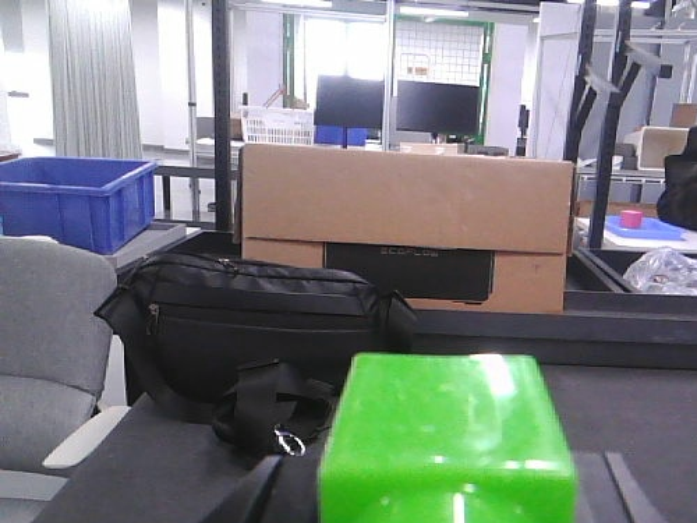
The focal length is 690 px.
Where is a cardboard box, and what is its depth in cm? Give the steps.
Position in the image: (406, 225)
Edge pixels: (238, 220), (569, 238)
Apparent size = √((569 − 238)² + (238 − 220)²) = 331 px
Actual size ≈ 45.6 cm
Depth = focal length × actual size ÷ apparent size = 690 × 45.6 ÷ 331 = 95.1 cm
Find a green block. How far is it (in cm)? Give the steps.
Position in the image: (446, 476)
Edge pixels: (319, 511), (573, 511)
Apparent size = 573 − 319 = 254 px
Actual size ≈ 3.0 cm
Depth = focal length × actual size ÷ apparent size = 690 × 3.0 ÷ 254 = 8.1 cm
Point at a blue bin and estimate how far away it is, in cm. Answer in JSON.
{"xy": [70, 202], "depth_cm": 135.9}
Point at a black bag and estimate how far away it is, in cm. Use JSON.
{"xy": [253, 328], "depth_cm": 78.5}
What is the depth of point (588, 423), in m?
0.810
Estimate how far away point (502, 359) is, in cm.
10.6
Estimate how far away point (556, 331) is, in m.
0.962
